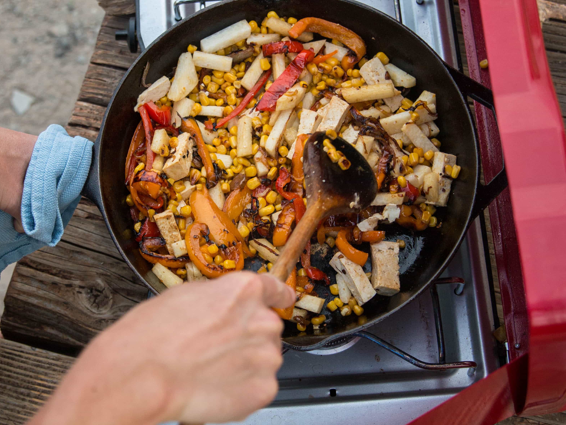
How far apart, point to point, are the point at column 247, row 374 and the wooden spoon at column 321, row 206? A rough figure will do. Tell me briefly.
I'd say 19 cm.
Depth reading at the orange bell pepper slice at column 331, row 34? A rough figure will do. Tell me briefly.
Roughly 69 cm from the viewpoint.
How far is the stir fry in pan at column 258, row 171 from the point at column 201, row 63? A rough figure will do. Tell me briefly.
Somewhere around 10 cm.
